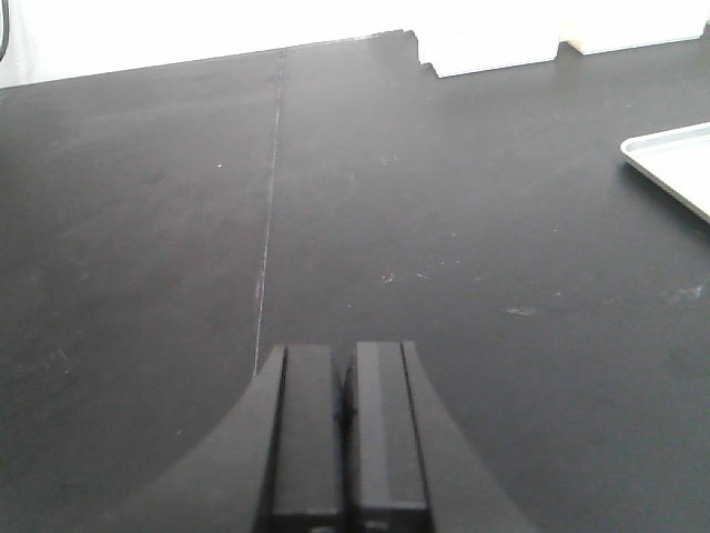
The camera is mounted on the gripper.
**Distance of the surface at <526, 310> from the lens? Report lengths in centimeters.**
30.3 cm.

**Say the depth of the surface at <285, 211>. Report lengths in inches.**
16.5 in.

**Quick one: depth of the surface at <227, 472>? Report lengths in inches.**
2.9 in.

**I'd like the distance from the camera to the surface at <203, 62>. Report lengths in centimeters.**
76.0 cm.

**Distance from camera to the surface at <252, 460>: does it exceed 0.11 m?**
No.

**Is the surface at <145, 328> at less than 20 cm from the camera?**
No.

